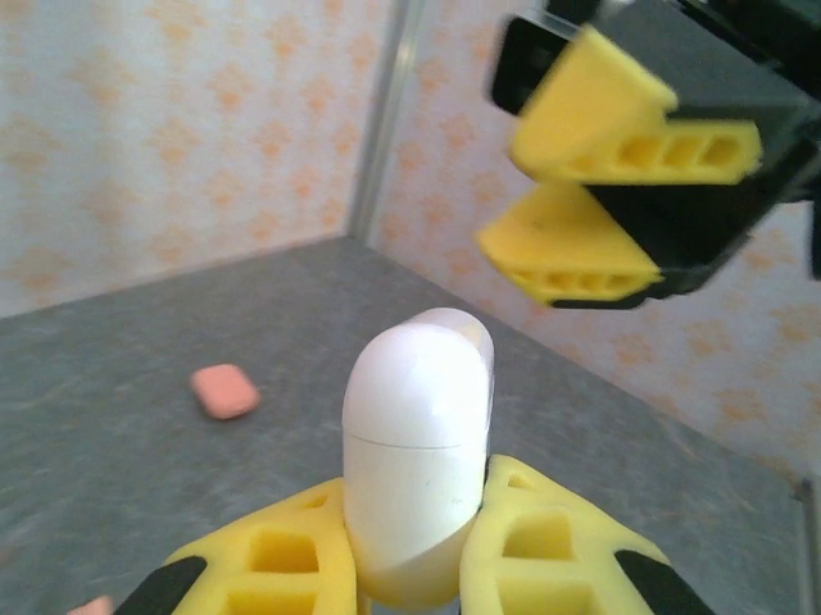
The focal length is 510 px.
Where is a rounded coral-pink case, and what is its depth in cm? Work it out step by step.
Pixel: (225, 391)
Edge pixels: (200, 403), (249, 378)
Span in pixels = sqrt((249 - 200)^2 + (403 - 378)^2) = 55 px
True span: about 4.7 cm
Depth = focal length * true span / span in pixels = 510 * 4.7 / 55 = 43.6 cm
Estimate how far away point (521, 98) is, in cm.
22.3
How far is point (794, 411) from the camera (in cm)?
59.9
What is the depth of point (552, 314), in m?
0.74
